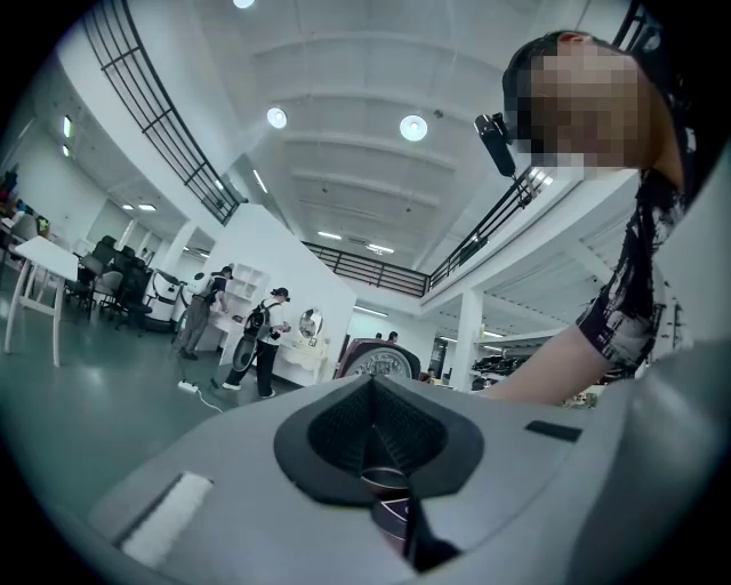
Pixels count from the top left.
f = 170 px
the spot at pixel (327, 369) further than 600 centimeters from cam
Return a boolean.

False

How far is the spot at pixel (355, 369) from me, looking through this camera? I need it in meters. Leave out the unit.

0.43

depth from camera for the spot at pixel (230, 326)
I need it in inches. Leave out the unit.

103

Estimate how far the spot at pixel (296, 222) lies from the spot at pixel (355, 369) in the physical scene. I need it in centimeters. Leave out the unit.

833

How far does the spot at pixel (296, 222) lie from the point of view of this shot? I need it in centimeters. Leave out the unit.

734

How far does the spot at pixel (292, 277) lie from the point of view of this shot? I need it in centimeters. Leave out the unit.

332

